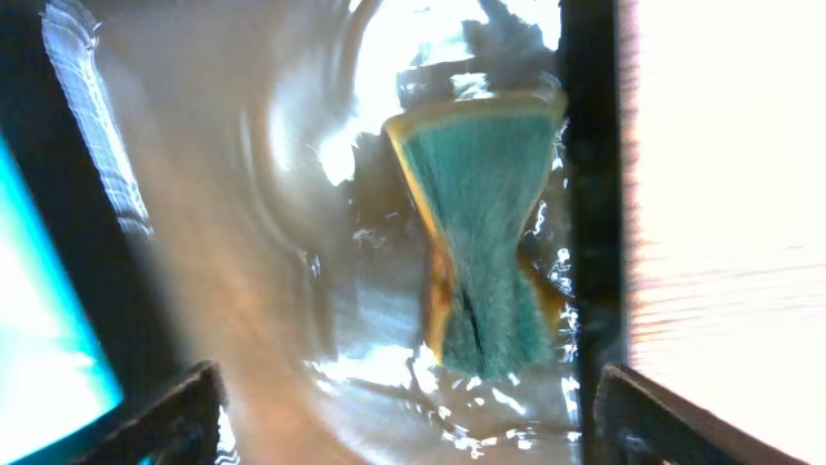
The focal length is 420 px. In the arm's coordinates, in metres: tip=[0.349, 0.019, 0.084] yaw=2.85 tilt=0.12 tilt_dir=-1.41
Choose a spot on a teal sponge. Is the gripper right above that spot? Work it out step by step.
Teal sponge: pixel (484, 233)
Going straight down, the gripper lands at: (421, 247)
Offset right in the picture ≈ 0.022 m
Offset up in the picture ≈ 0.017 m
Picture right, in the arm's axes = (cos(yaw), sin(yaw)) = (cos(2.85), sin(2.85)) = (-0.958, 0.287)
Picture up, in the arm's axes = (-sin(yaw), cos(yaw)) = (-0.287, -0.958)
Move = offset right * picture right + offset up * picture up = 0.022 * (-0.958, 0.287) + 0.017 * (-0.287, -0.958) = (-0.026, -0.010) m
Goal = tip + move = (0.349, 0.019) + (-0.026, -0.010) = (0.323, 0.009) m
Length of the move = sqrt((-0.026)^2 + (-0.010)^2) = 0.028 m
Lined up (within 0.02 m)? 0.028 >= 0.02, so no
